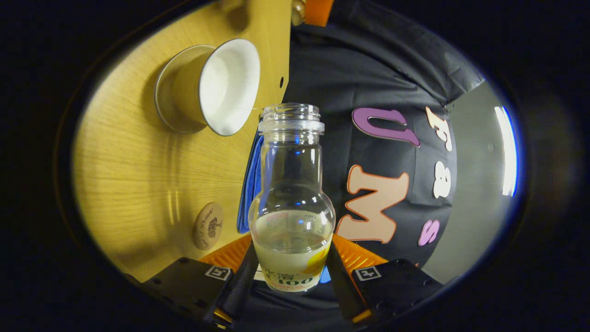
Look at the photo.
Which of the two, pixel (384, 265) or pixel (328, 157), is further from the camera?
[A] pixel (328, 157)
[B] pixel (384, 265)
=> [A] pixel (328, 157)
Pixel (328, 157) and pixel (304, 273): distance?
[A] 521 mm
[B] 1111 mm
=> [A] 521 mm
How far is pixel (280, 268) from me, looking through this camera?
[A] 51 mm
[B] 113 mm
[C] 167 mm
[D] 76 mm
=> [D] 76 mm
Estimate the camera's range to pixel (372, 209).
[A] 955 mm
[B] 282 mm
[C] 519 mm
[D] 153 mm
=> [C] 519 mm
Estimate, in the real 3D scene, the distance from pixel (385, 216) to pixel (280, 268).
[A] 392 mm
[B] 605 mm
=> [B] 605 mm
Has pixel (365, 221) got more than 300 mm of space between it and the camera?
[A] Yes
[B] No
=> [A] Yes
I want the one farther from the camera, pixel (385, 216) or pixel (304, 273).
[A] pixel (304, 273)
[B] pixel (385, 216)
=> [B] pixel (385, 216)
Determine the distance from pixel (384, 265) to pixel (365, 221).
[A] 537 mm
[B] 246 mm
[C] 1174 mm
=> [A] 537 mm
